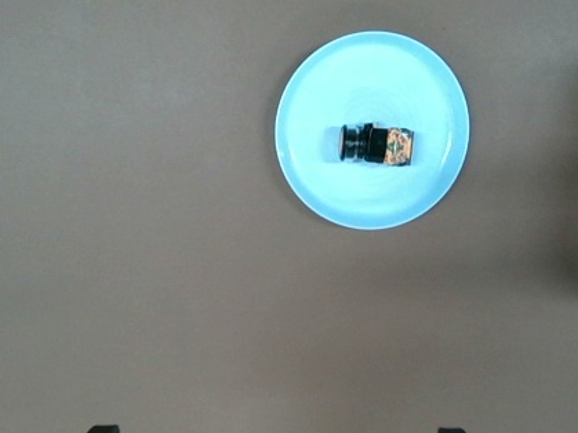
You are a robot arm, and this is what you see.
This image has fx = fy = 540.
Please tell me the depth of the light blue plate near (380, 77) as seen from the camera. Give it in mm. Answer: 514
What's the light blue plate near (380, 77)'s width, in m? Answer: 0.185
